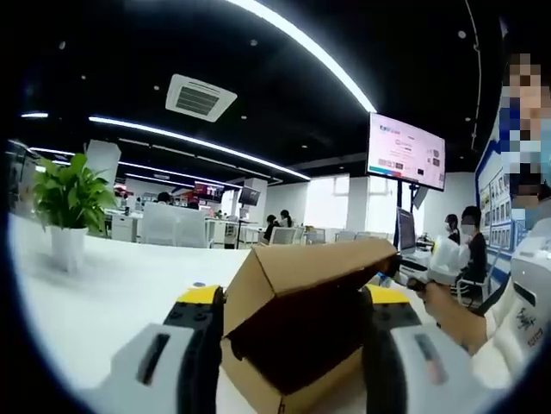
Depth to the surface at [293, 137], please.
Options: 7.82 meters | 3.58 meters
3.58 meters
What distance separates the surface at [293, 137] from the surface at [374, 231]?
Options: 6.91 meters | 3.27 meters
3.27 meters
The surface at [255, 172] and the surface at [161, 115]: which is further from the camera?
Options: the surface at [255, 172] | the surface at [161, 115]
the surface at [255, 172]
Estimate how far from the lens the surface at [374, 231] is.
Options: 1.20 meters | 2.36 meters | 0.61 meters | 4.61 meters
4.61 meters
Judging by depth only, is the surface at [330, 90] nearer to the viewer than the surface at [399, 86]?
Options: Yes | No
No
